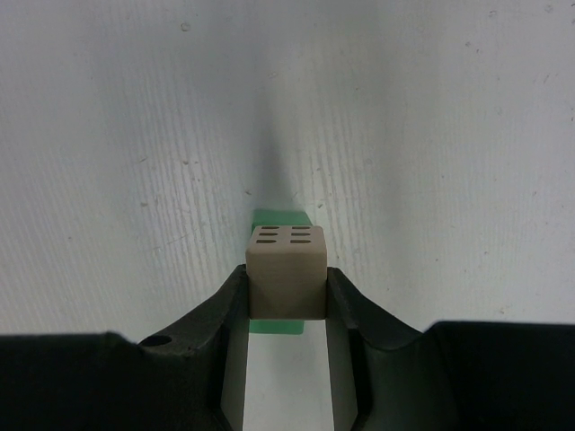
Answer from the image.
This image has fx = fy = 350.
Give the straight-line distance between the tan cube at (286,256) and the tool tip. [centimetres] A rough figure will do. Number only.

2

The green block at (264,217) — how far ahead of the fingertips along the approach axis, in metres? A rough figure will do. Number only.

0.04

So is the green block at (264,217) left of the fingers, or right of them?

left

